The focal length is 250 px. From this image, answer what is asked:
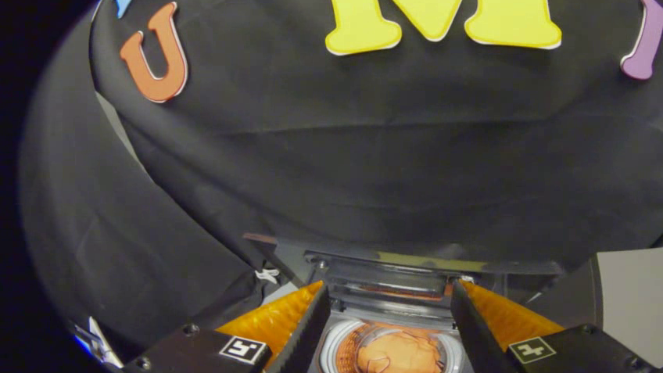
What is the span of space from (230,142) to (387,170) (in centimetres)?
43.1

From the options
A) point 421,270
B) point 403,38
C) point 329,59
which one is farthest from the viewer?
point 329,59

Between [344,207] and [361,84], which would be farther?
[344,207]

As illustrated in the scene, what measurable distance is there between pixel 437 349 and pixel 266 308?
2.663 ft

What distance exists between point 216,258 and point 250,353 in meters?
1.123

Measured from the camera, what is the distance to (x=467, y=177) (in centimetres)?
53.5

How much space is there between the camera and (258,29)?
1.156ft

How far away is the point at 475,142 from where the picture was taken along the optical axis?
0.444 meters

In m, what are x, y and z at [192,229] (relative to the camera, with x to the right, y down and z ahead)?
(-0.586, 0.192, 0.905)

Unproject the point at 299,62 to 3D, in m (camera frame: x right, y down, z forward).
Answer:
(-0.071, -0.250, 0.397)

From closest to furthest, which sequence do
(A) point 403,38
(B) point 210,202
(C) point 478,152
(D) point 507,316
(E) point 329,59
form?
(D) point 507,316
(A) point 403,38
(E) point 329,59
(C) point 478,152
(B) point 210,202

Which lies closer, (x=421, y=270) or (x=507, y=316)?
(x=507, y=316)

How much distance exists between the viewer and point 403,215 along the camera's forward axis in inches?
29.20

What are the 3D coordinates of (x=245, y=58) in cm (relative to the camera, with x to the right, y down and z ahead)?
(-18.9, -28.0, 41.3)

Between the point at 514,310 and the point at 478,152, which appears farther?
the point at 478,152

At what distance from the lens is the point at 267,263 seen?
1246mm

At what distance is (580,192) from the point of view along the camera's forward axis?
1.430 feet

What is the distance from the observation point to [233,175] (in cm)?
78.1

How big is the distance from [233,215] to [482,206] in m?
0.933

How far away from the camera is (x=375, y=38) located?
319 mm

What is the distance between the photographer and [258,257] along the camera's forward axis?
3.929 feet

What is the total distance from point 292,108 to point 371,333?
80.9 cm

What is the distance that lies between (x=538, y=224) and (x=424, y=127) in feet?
1.856
